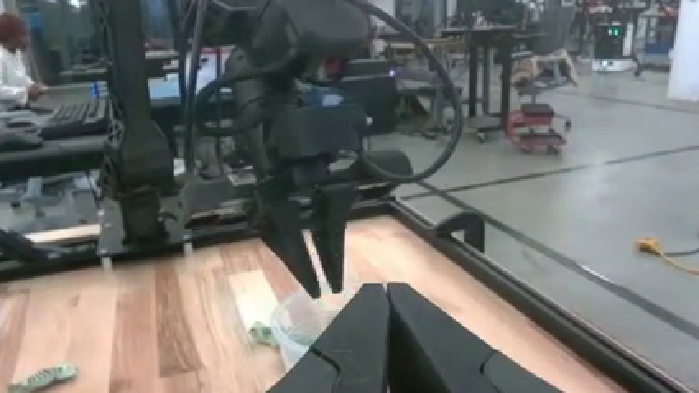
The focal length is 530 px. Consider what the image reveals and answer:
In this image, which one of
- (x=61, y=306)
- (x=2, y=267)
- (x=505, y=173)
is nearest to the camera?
(x=61, y=306)

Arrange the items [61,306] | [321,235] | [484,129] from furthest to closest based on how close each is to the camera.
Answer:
[484,129]
[61,306]
[321,235]

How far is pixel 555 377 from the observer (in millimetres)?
450

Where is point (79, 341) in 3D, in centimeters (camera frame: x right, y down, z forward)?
(-27.6, 14.8, 53.1)

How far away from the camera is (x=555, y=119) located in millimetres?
4784

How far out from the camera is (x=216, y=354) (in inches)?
19.85

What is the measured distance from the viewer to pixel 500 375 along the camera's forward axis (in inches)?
2.64

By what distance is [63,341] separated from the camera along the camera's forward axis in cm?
53.2

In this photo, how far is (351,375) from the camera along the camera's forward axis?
6.7 centimetres

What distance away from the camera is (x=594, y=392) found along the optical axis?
16.94 inches

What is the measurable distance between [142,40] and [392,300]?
621 millimetres

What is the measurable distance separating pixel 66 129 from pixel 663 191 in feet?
11.239

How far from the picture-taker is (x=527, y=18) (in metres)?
4.862

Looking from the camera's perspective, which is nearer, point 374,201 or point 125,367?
point 125,367

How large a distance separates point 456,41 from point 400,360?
4.970 m

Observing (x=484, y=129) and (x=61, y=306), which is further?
(x=484, y=129)

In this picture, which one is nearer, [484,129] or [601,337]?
[601,337]

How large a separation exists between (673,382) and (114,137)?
0.641 m

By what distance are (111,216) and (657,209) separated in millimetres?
3156

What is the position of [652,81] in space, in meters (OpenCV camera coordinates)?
(3.144, -1.192, 5.639)

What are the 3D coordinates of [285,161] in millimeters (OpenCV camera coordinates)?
(-48, -25, 398)

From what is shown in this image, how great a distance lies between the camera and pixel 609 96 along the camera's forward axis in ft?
17.655

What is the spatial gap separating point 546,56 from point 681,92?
1215 mm
